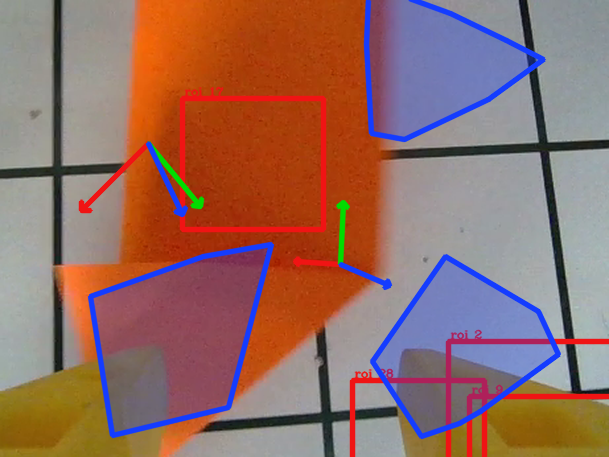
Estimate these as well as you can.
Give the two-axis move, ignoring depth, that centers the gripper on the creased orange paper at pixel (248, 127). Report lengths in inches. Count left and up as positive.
+0.4, +0.0
